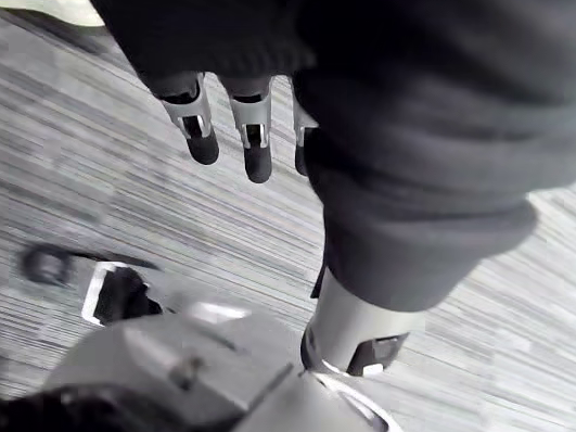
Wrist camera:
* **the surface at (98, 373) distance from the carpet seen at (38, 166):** 43.8 cm
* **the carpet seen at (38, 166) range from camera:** 50.8 cm
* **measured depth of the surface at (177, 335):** 19.8 cm
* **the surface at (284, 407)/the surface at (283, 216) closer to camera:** the surface at (284, 407)
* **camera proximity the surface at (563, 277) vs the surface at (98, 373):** the surface at (98, 373)
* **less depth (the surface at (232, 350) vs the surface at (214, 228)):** the surface at (232, 350)
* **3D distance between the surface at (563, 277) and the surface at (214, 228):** 97.2 cm
